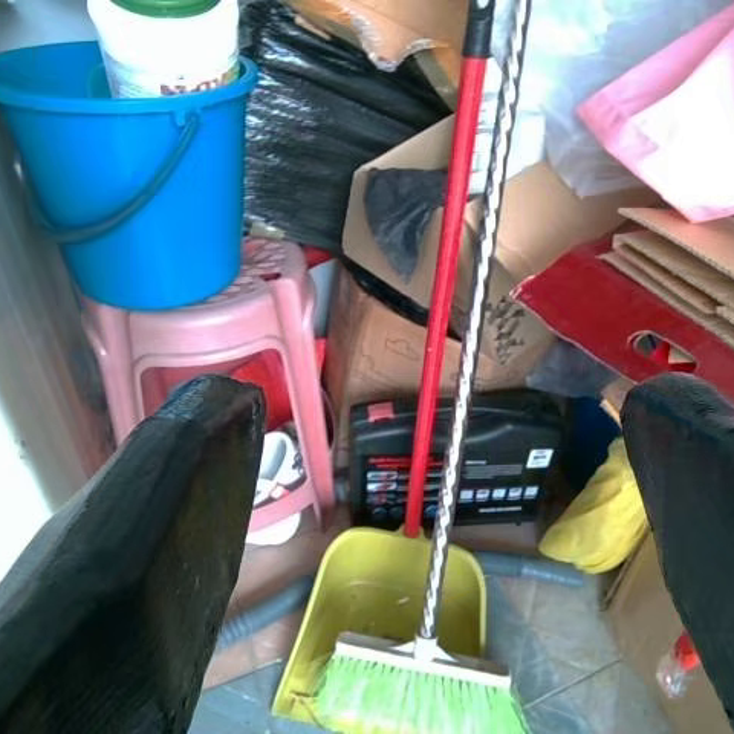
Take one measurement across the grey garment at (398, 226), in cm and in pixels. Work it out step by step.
Real size ≈ 12.7 cm
Edges: (392, 267), (408, 170)
Size in the image = sqrt((408 - 392)^2 + (267 - 170)^2) = 98 px
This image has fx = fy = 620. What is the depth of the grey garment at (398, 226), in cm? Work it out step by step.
Distance = focal length * real size / size in the image = 620 * 12.7 / 98 = 80.3 cm
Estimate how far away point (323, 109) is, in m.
0.818
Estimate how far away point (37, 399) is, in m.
0.583
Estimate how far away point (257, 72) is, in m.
0.646
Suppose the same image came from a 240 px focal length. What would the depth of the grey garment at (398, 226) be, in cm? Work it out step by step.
Distance = focal length * real size / size in the image = 240 * 12.7 / 98 = 31.1 cm
